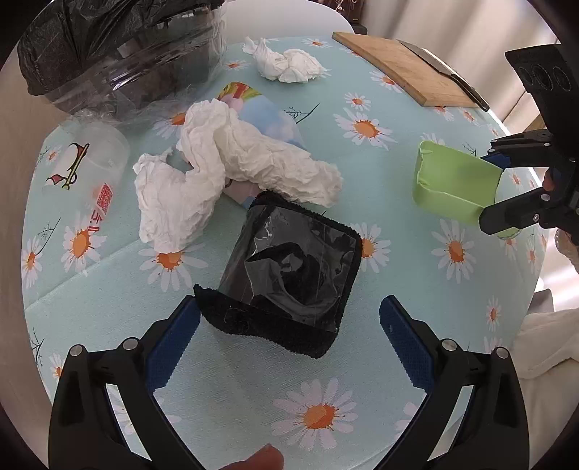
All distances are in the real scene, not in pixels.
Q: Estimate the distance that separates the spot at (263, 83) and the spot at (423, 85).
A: The distance is about 26.4 centimeters.
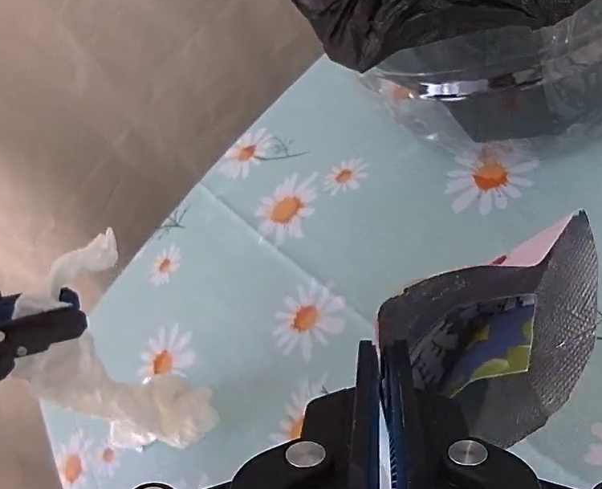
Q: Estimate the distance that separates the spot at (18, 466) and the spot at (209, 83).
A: The distance is about 70.4 centimeters.
